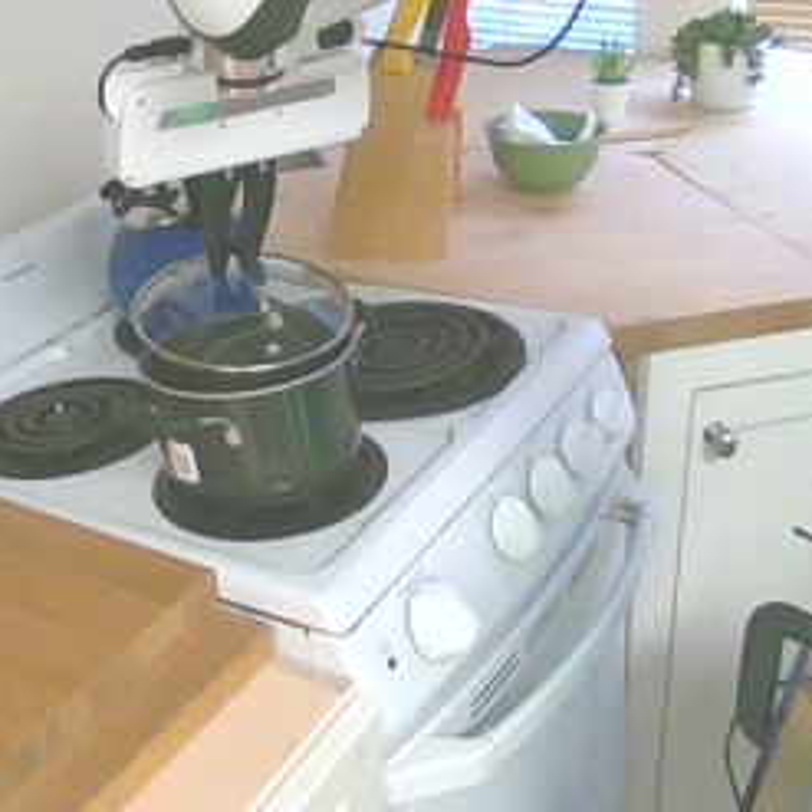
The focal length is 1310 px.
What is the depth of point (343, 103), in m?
0.957
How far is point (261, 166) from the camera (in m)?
0.958
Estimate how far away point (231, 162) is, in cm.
93.6
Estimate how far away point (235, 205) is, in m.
0.963
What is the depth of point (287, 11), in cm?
72.2
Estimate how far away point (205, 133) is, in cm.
91.4
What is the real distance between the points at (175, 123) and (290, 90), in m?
0.090
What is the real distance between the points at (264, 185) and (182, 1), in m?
0.240
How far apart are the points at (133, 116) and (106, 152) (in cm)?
4.1
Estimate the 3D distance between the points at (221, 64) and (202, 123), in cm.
5.0
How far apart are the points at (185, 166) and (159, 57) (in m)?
0.079
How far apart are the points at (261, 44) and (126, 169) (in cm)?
18.7
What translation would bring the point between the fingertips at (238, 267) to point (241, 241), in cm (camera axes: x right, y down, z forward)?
0.3, -1.9, -2.4
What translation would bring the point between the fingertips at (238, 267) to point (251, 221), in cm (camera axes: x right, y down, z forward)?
1.0, -3.3, -2.9
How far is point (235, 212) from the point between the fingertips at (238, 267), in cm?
5.6
